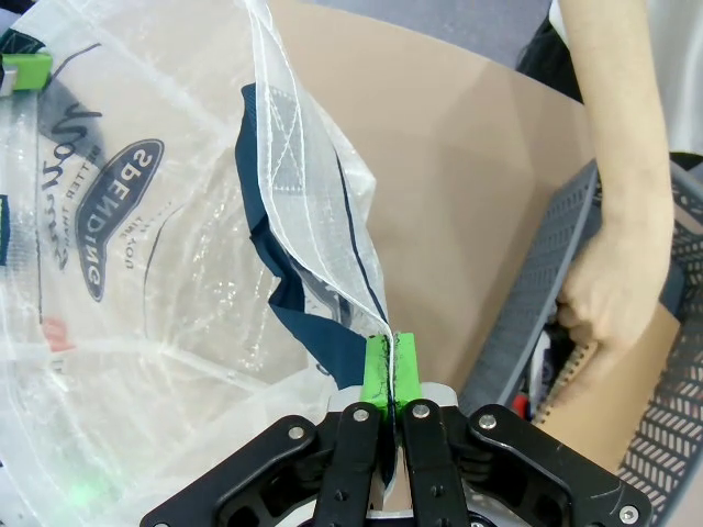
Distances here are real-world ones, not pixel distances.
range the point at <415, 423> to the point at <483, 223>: 309 mm
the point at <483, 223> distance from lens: 374 mm
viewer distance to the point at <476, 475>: 95 mm
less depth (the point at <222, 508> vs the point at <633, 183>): The point at <222, 508>
